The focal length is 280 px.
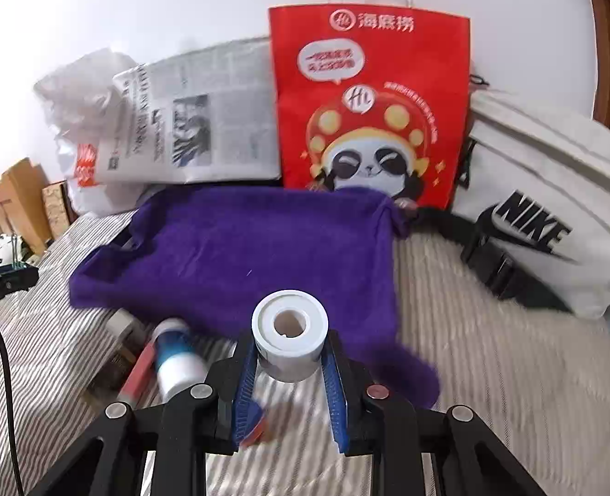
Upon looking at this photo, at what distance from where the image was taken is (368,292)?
264 mm

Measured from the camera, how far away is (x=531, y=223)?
0.238 meters

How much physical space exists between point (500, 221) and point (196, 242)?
37.2cm

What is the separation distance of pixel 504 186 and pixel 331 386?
0.304 m

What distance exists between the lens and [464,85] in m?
0.243

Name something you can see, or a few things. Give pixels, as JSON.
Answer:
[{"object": "white pouch", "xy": [560, 210]}]

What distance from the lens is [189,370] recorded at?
0.161 m

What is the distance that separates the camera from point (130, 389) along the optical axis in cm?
17.7

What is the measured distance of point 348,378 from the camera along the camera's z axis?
80 millimetres

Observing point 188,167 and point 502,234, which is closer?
point 502,234

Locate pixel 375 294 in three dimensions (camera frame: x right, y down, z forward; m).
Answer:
(0.059, 0.038, 0.230)

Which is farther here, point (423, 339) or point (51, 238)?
point (51, 238)

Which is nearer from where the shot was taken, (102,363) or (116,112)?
(102,363)

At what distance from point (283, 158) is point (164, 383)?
29.9 centimetres

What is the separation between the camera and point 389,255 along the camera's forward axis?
259mm

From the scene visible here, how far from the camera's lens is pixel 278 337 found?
97 millimetres

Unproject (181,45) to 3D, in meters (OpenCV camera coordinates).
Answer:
(-0.201, -0.347, 0.356)

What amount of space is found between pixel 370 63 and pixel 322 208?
188mm
